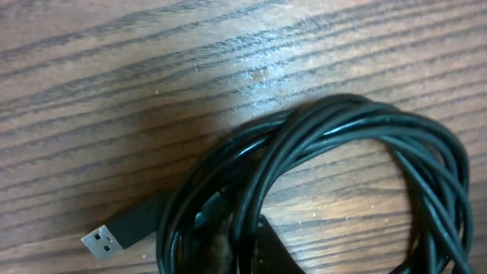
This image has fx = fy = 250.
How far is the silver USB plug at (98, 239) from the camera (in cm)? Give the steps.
True span ≈ 1.2 cm
Endpoints: (92, 231), (110, 255)
Span in pixels = √((110 − 92)² + (255 − 231)²) = 30 px
Depth = focal length × true span / span in pixels = 250 × 1.2 / 30 = 10.0 cm
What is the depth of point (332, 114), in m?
0.102
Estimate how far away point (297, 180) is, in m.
0.113
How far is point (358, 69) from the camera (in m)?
0.111
